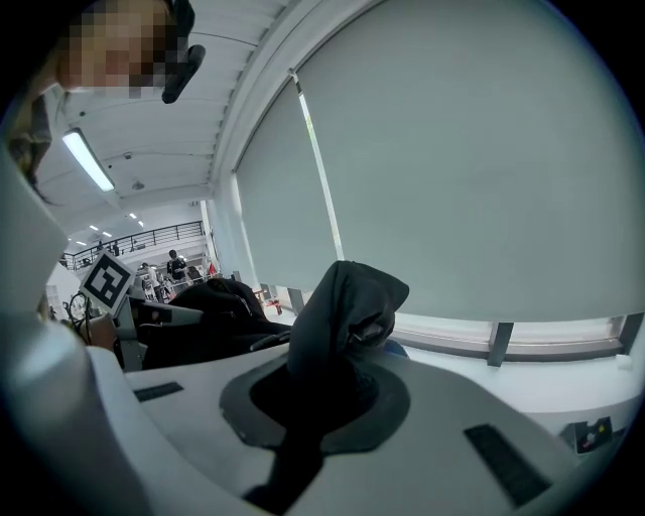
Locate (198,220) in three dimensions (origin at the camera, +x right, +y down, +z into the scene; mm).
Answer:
(-5361, -1773, 5357)

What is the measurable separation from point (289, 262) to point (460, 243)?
1.195 m

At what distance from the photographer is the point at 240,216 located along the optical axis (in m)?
2.039

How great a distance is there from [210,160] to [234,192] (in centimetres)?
77.4

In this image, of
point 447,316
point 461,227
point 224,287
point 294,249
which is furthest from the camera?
point 294,249

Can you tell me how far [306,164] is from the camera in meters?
0.917

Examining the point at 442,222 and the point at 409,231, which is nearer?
the point at 442,222

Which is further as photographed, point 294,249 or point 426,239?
point 294,249

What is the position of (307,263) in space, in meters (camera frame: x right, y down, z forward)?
(-0.113, 0.017, 1.149)

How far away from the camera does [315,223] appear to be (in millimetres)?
985

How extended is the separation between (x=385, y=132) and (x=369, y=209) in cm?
36.9

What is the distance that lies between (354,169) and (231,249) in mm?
2114

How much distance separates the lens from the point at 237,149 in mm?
1542

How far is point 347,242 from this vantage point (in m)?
0.845

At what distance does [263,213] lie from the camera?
150.3 centimetres

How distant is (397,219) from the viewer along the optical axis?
2.019ft

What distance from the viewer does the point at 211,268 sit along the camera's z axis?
486.0cm

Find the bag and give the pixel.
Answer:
(343,324)
